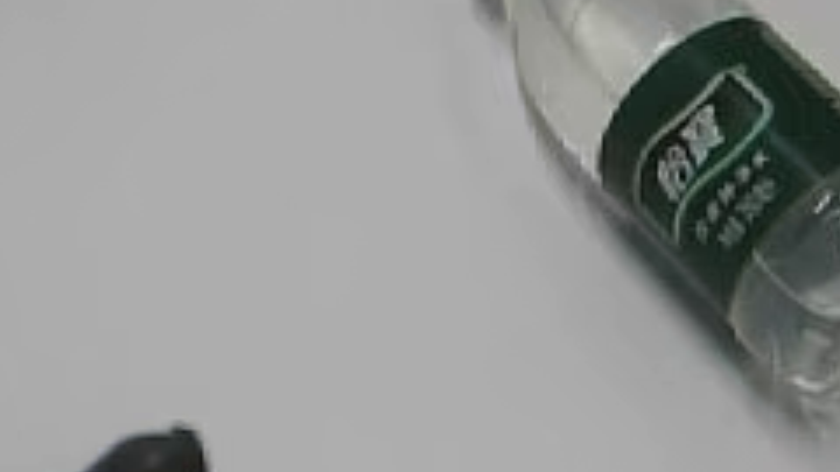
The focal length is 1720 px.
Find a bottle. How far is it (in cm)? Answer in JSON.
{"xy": [838, 256], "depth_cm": 38.1}
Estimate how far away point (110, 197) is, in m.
0.451
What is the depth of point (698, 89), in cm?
40.7
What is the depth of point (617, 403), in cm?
40.7
